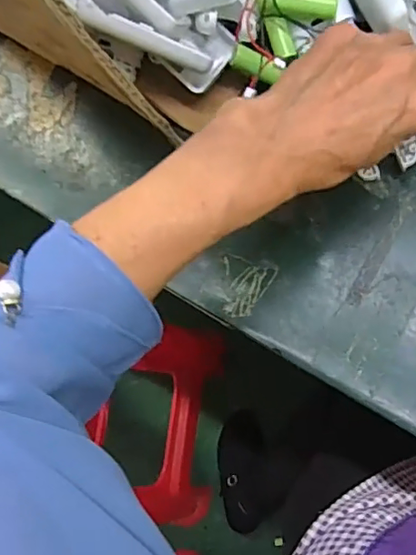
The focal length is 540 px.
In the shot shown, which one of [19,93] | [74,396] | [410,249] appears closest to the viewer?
[74,396]

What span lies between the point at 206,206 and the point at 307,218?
4.77 inches

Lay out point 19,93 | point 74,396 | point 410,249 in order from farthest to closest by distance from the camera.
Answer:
point 19,93 → point 410,249 → point 74,396

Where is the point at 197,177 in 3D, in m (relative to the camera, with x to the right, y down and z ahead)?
(-0.003, -0.045, 0.277)

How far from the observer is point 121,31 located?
0.352 metres

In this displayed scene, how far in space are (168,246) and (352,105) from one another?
0.390ft

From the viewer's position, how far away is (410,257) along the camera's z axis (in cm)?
35.1

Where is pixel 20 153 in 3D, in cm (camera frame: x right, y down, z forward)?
(-13.4, -8.6, 45.0)

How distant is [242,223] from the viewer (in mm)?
289

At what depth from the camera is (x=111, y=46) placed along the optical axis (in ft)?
1.356

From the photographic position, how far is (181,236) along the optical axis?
0.278 metres

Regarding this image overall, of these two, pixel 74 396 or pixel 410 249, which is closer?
pixel 74 396

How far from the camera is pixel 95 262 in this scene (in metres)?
0.270

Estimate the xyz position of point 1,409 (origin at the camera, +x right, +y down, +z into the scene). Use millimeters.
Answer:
(-89, 61, 250)

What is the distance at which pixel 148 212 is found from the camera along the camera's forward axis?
0.273m

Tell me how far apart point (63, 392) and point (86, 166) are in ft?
0.682

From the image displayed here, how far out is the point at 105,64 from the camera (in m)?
0.302

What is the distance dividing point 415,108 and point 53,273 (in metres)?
0.202

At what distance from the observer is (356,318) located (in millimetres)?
351

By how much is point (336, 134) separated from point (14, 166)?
10.35 inches

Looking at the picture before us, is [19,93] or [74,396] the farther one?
[19,93]
